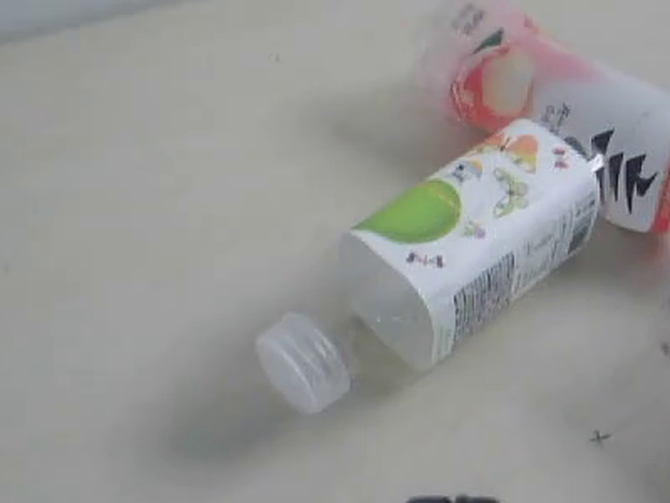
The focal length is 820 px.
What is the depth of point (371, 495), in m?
0.346
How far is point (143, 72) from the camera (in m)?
0.488
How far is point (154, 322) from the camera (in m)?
0.390
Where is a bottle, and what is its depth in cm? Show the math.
Pixel: (431, 267)
Edges: (276, 389), (575, 151)
Size in pixels = √((575 − 276)² + (389 − 151)²) = 382 px
True size ≈ 17.3 cm
Depth = focal length × true size / size in pixels = 820 × 17.3 / 382 = 37.1 cm
